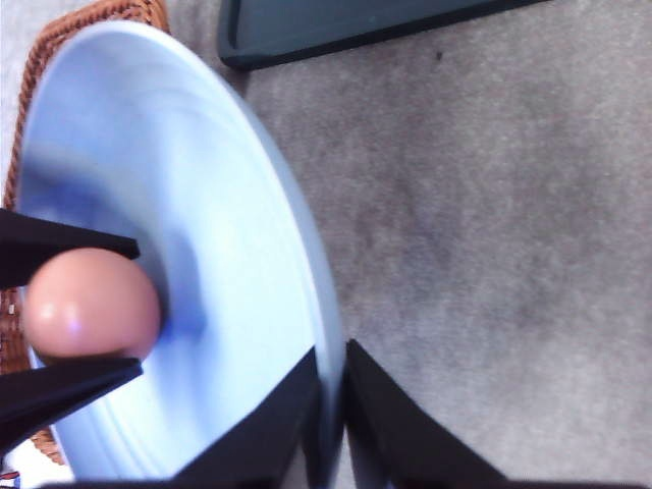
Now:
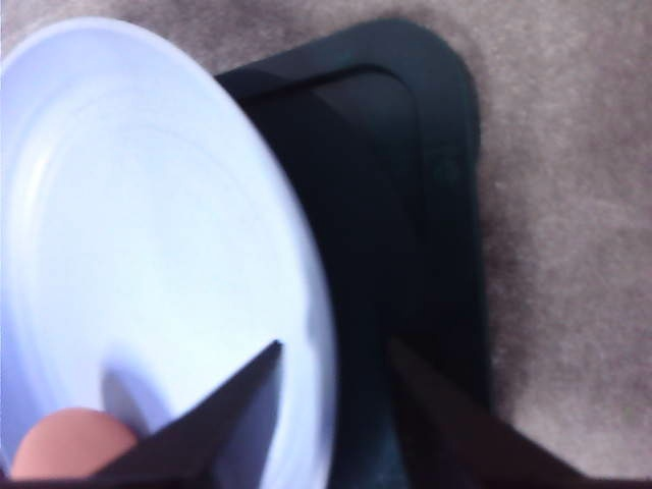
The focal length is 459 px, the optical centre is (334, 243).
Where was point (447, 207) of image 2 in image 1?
out of view
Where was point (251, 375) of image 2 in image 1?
on the gripper
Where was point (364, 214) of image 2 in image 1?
out of view
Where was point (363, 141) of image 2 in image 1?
out of view
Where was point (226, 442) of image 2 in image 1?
on the gripper
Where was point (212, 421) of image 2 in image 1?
on the gripper
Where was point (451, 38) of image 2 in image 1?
out of view
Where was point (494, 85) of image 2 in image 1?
out of view
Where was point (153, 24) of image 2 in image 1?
out of view
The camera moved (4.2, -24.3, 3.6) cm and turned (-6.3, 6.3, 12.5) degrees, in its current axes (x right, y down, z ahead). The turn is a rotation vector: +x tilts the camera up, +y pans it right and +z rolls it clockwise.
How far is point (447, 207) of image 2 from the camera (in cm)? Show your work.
Match in image 1: out of view, so can't triangulate
Depth by eye ≈ 10.8 cm
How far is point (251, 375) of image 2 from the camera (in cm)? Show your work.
Match in image 1: it moves with the camera, so can't triangulate
Depth by eye ≈ 10.0 cm
